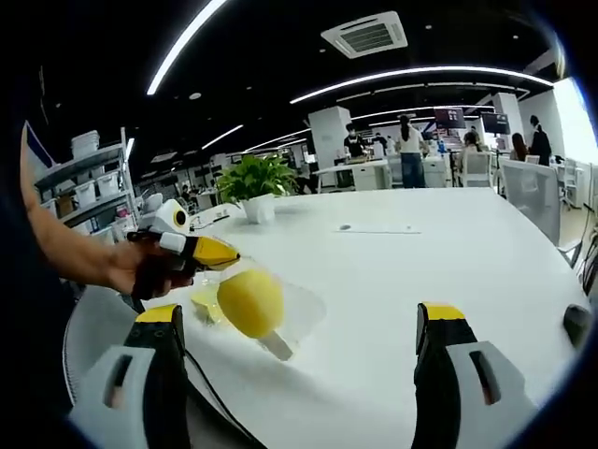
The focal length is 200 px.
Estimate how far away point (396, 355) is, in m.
0.186
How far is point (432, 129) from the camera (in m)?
4.988
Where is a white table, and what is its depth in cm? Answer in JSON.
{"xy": [391, 270], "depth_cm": 36.7}
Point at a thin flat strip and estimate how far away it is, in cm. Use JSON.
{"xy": [374, 228], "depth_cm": 58.7}
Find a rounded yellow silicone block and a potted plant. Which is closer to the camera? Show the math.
Rounded yellow silicone block: pixel (250, 301), depth ≈ 16.8 cm
Potted plant: pixel (253, 180), depth ≈ 82.3 cm
Depths: 16.8 < 82.3
Answer: rounded yellow silicone block
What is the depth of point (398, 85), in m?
3.627
